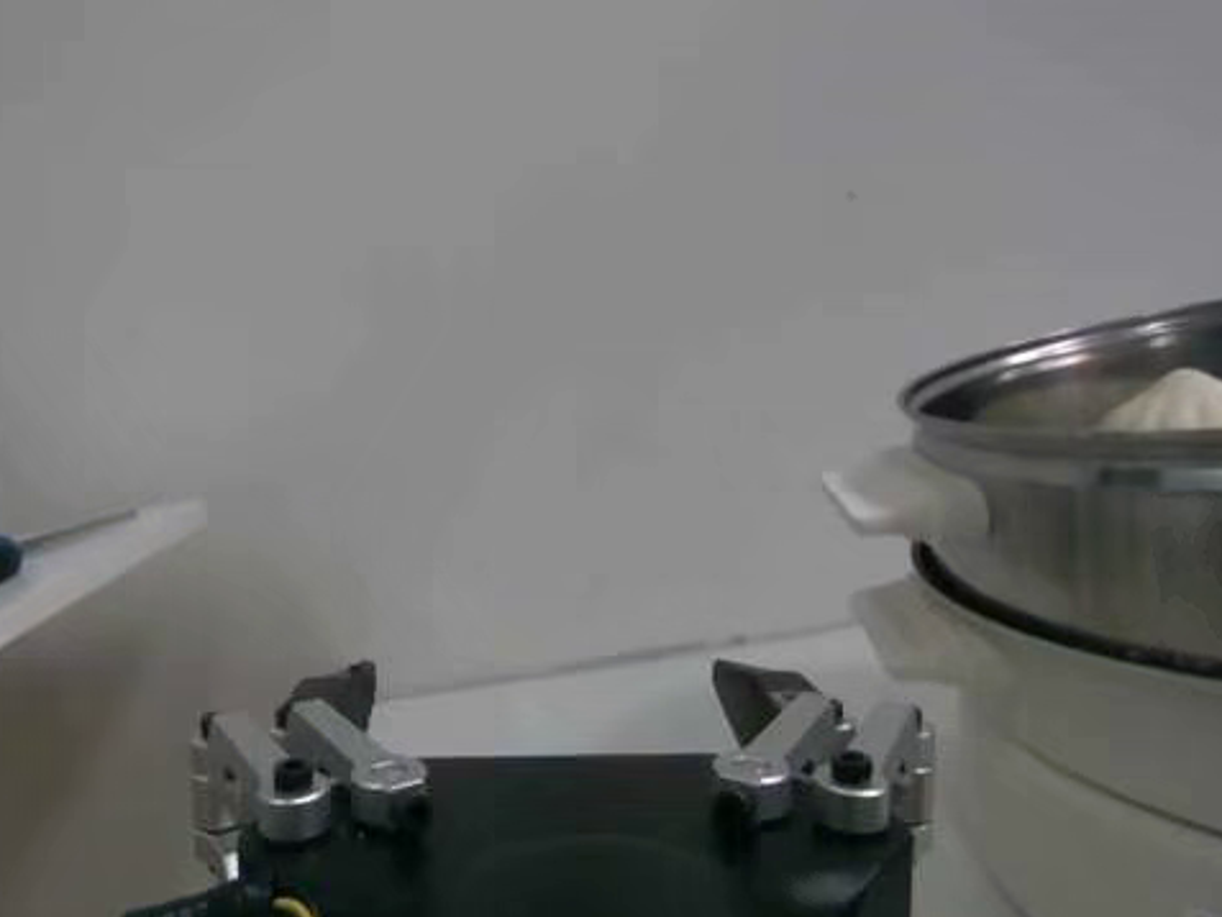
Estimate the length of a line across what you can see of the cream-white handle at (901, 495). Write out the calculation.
Physical span ~ 5.6 cm
Edge pixels: (831, 495), (982, 495)
Span in the image = 982 - 831 = 151 px
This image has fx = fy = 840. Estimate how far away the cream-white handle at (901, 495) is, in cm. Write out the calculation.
Depth = focal length * physical span / span in the image = 840 * 5.6 / 151 = 31.2 cm
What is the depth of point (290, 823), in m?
0.158
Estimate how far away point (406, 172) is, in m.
0.634
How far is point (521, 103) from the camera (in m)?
0.613
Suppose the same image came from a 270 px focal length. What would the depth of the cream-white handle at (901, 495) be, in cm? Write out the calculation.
Depth = focal length * physical span / span in the image = 270 * 5.6 / 151 = 10.0 cm
